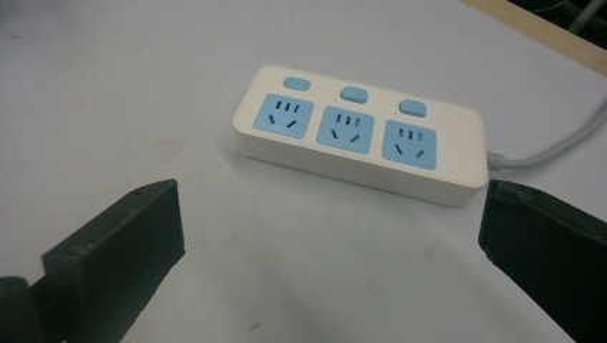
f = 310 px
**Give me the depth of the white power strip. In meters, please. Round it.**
0.20 m

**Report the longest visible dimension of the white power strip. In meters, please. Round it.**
0.16 m

